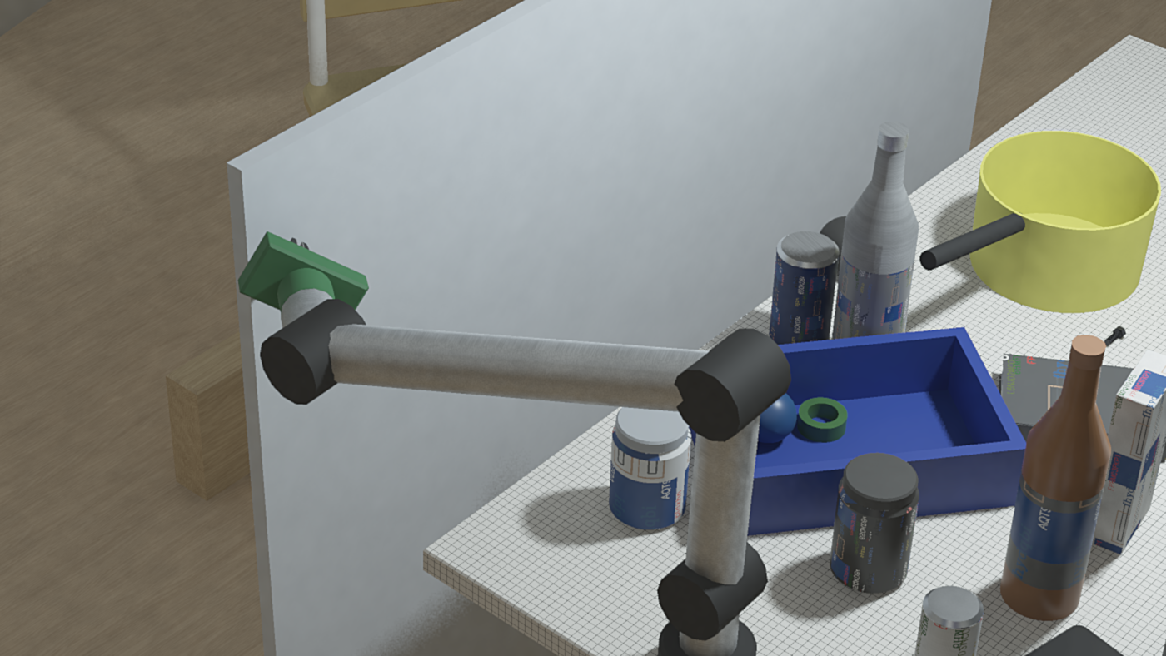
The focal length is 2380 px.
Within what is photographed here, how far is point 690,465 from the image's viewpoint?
241.5 centimetres

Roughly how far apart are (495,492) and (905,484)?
706 millimetres

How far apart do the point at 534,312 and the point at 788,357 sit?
0.364m

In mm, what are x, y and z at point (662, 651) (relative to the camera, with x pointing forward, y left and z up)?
(2157, -72, -294)

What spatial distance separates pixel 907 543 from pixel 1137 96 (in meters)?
0.998

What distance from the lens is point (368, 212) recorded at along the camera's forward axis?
2374mm

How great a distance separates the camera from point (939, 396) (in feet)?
8.237

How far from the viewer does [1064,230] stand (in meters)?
2.571

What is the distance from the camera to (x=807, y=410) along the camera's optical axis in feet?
8.056

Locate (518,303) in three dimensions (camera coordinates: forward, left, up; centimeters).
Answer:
(266.0, 7.2, 2.7)

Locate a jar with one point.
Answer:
(874, 523)

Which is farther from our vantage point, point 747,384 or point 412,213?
point 412,213

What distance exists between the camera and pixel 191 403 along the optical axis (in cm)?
352.7

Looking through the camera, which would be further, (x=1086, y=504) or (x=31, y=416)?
(x=31, y=416)

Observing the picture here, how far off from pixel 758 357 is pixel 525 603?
42.0 centimetres

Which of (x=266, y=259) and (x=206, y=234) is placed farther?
(x=206, y=234)

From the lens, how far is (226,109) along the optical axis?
178.31 inches

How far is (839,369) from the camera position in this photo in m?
2.474
